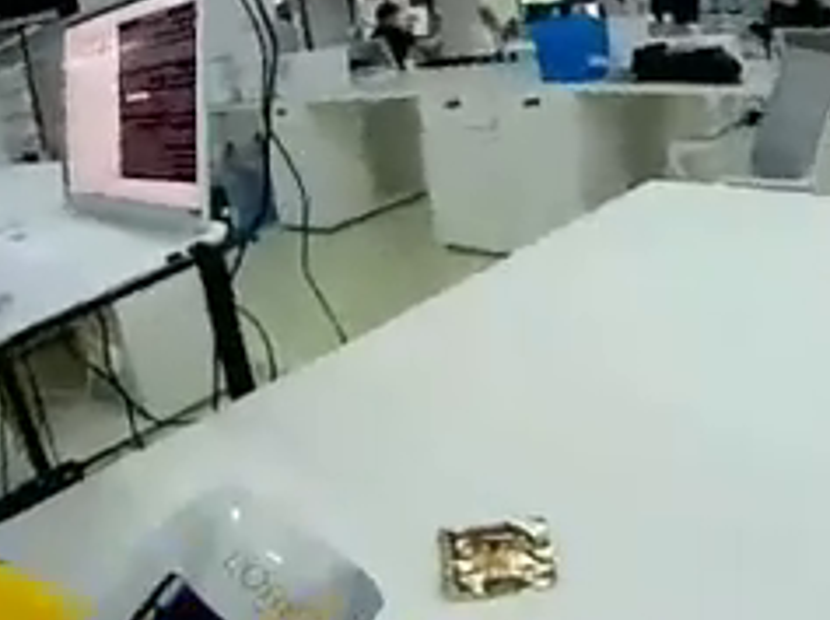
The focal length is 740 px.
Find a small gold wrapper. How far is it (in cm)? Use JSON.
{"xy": [492, 562], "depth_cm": 40.0}
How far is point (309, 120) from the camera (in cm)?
373.7
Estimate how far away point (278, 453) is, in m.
0.554
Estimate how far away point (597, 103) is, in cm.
258.4
